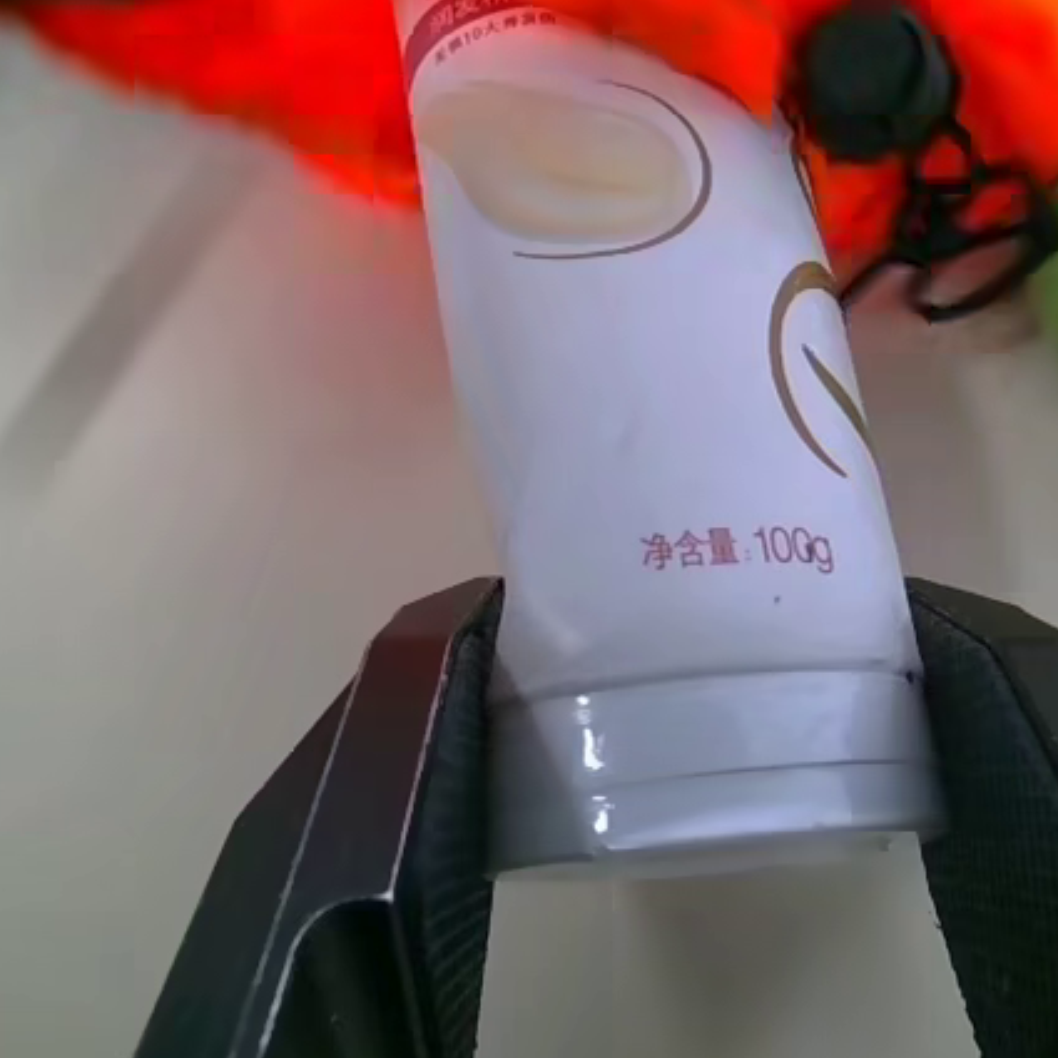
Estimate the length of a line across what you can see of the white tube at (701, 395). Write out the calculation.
Physical size ≈ 3.9 cm
Edges: (469, 422), (855, 378)
Size in the image = √((855 − 469)² + (422 − 378)²) = 388 px
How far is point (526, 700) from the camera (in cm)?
8.2
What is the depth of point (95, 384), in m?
0.161
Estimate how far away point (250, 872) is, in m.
0.062
